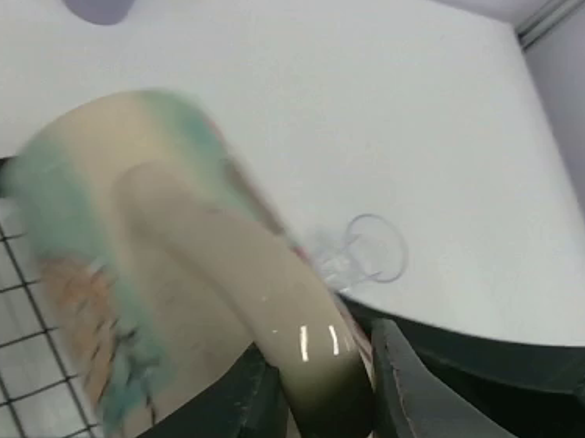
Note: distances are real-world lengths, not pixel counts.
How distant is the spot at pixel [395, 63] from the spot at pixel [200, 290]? Looks like 65.8 cm.
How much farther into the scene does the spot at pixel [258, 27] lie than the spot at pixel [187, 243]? Around 51.5 cm, I think.
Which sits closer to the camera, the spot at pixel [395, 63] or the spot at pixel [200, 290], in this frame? The spot at pixel [200, 290] is in front.
